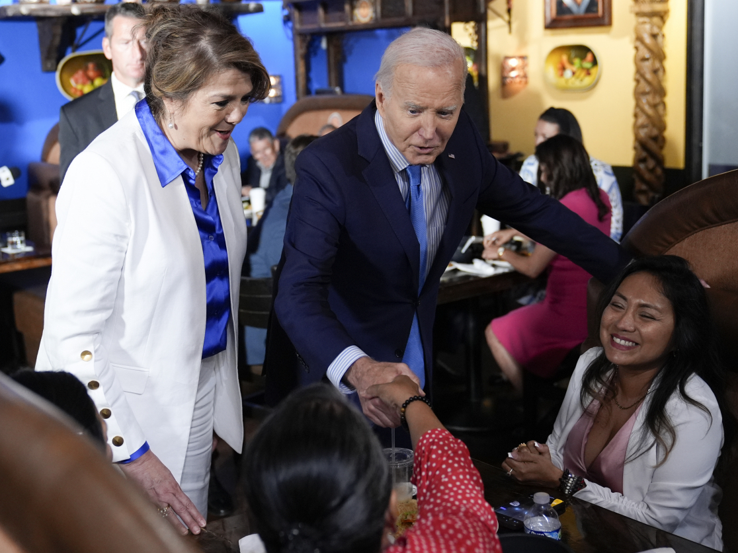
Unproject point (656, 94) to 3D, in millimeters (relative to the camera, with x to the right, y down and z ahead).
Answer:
(2326, -1475, 6603)

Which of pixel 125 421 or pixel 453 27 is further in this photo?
pixel 453 27

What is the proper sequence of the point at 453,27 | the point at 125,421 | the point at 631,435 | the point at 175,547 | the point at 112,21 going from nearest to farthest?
the point at 175,547
the point at 125,421
the point at 631,435
the point at 112,21
the point at 453,27

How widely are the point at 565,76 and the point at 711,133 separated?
1.66 m

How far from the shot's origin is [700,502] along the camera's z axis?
72.8 inches

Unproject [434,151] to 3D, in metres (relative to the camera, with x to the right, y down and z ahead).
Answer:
(0.14, -0.26, 1.72)

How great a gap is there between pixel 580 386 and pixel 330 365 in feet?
2.63

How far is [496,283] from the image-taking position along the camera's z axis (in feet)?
12.0

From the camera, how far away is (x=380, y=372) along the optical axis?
145 centimetres

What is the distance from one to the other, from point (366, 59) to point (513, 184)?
242 inches

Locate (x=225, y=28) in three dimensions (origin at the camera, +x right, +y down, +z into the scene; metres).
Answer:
(-0.28, -0.49, 1.60)

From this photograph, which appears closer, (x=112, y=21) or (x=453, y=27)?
(x=112, y=21)

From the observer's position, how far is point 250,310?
351 cm

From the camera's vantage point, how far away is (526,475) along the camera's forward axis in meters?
1.71

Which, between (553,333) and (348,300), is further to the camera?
(553,333)

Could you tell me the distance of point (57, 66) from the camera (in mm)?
5724

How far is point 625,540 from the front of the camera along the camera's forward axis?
139 cm

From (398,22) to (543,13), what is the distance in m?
1.76

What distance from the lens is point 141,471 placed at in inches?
59.6

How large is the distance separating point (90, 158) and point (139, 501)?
3.72 feet

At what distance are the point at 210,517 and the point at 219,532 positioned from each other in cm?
175

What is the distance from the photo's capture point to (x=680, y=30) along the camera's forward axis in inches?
255

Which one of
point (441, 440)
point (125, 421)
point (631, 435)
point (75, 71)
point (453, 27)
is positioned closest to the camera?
point (441, 440)
